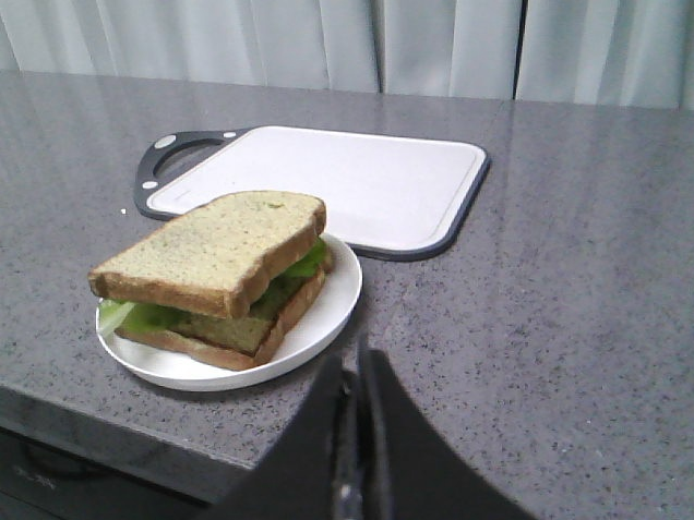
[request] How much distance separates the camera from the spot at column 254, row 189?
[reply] 54.9 centimeters.
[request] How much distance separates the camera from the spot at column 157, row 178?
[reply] 58.8 centimeters.
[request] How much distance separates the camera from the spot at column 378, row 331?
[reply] 36.2 centimeters.
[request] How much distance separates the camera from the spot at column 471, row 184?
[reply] 52.3 centimeters.
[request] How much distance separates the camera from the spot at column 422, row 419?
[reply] 8.6 centimeters.
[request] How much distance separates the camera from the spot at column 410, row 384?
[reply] 32.2 centimeters.
